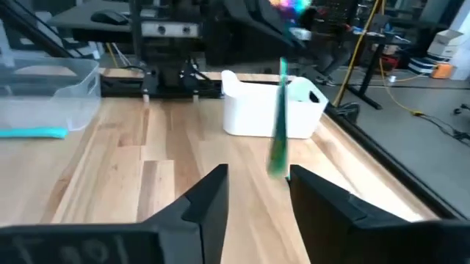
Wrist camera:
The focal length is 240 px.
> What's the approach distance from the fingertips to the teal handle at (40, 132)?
~25cm
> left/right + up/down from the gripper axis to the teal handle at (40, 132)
32cm left, 7cm down
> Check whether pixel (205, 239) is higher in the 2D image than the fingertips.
no
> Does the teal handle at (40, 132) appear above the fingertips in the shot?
yes
